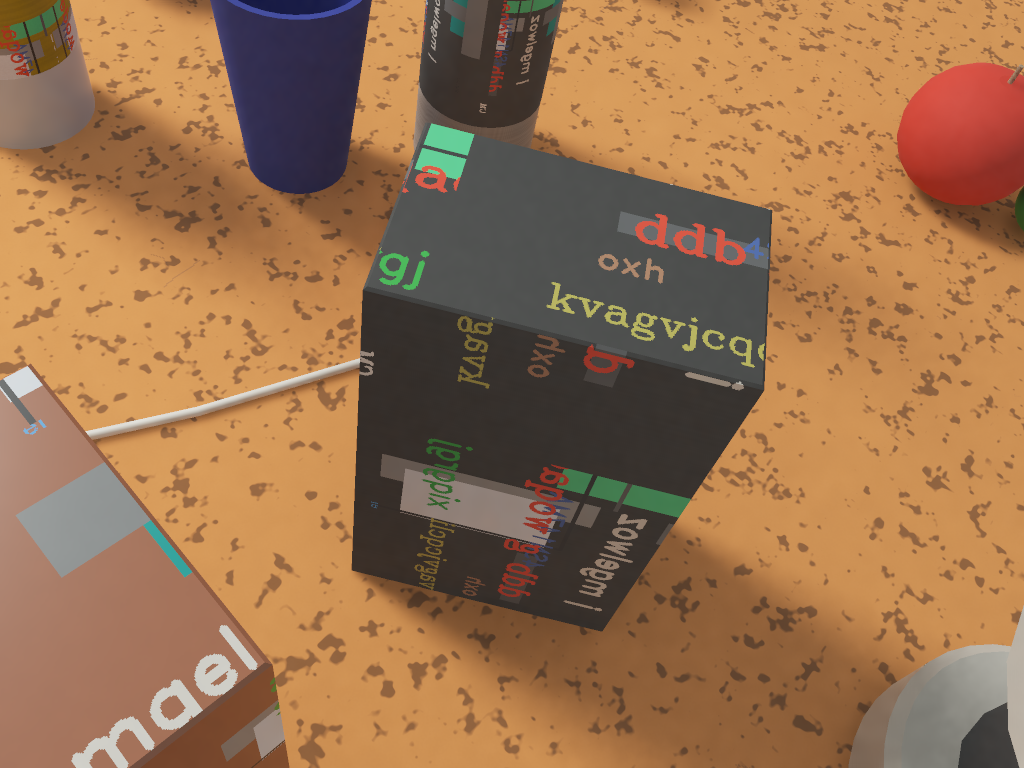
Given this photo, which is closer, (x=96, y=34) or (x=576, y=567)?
(x=576, y=567)

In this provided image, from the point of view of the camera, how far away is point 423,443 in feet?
0.896

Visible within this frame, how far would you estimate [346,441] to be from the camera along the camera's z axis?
1.275ft

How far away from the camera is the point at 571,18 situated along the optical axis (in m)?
0.572

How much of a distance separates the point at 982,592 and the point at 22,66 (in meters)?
0.465

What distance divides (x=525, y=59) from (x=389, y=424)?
0.724 feet

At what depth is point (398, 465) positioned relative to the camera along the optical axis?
286mm

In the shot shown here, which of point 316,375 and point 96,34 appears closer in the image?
point 316,375

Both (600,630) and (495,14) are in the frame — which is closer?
(600,630)

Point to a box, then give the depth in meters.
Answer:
(547, 372), 0.235 meters

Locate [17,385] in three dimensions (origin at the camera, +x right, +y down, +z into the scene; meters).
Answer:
(-0.085, 0.000, 0.165)

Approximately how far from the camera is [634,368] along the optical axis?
22.7 centimetres

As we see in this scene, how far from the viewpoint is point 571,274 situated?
234mm

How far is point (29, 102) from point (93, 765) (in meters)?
0.381

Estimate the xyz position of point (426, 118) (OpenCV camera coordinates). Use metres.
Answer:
(-0.041, -0.128, 0.459)

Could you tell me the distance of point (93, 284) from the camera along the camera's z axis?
41.2 centimetres

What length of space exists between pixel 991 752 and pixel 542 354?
7.93 inches

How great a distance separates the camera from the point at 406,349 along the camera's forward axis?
0.238 meters
